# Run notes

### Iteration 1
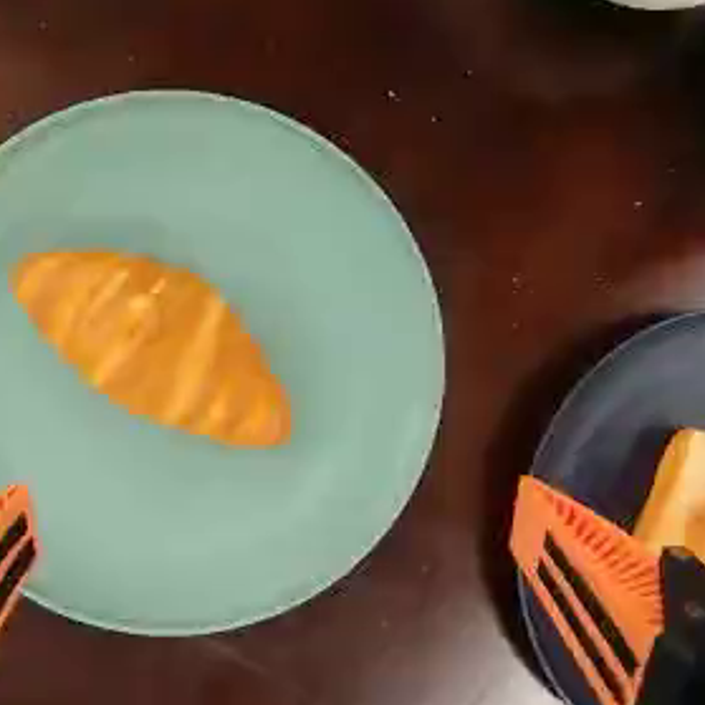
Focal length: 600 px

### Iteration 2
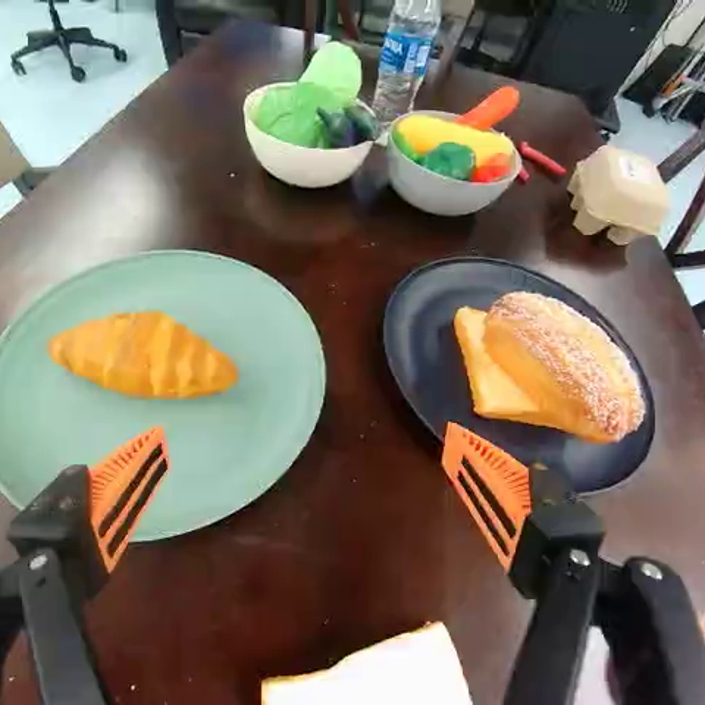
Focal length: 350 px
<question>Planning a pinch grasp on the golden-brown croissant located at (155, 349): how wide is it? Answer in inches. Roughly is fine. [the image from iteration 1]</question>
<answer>It measures about 3 in.</answer>
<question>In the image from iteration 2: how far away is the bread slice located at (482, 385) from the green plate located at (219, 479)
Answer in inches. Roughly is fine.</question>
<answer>~9 in</answer>
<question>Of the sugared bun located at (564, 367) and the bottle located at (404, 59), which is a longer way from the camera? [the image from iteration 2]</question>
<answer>The bottle.</answer>
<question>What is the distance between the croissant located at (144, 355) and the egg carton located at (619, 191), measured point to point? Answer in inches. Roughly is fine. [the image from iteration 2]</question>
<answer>23 in</answer>
